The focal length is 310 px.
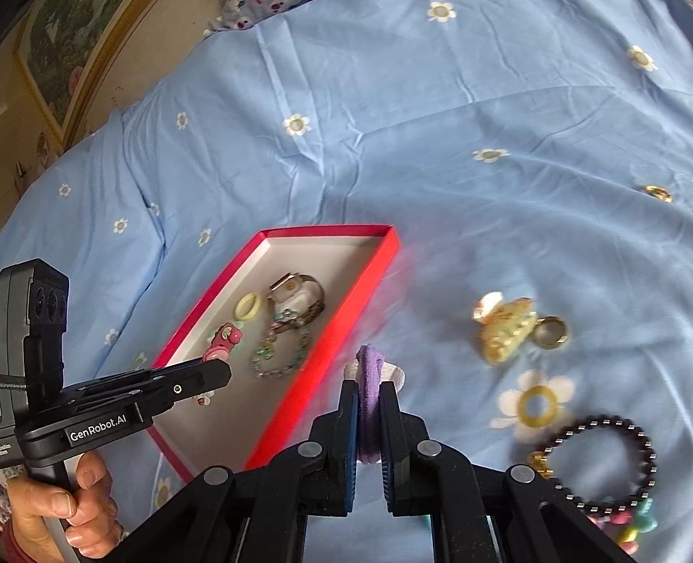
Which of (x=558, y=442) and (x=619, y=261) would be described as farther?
(x=619, y=261)

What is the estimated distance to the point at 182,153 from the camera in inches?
24.32

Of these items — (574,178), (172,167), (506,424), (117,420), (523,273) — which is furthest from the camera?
(172,167)

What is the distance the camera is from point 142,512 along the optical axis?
0.679 feet

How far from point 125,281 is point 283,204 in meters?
0.505

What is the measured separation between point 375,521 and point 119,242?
0.907m

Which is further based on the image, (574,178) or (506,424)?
(574,178)

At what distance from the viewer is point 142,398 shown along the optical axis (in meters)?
0.121

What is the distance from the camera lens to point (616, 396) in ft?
0.355

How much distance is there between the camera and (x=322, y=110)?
0.471 m

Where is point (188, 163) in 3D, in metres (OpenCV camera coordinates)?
(-0.378, -0.289, 0.625)

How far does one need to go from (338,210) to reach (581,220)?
30.1 cm

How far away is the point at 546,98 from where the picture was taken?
300 millimetres

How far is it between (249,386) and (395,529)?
0.180 metres

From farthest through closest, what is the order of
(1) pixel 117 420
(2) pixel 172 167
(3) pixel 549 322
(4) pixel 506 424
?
(2) pixel 172 167 > (3) pixel 549 322 > (4) pixel 506 424 > (1) pixel 117 420

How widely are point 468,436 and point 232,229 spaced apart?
56.0cm

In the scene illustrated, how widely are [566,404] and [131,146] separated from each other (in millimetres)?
1067

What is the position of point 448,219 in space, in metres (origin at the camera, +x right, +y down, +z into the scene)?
(0.094, -0.059, 0.273)

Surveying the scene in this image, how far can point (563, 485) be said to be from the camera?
94mm

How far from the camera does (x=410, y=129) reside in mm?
420

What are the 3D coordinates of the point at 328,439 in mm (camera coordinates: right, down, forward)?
(-5, 44, 78)

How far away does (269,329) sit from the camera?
29.9cm

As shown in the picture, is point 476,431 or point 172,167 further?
point 172,167
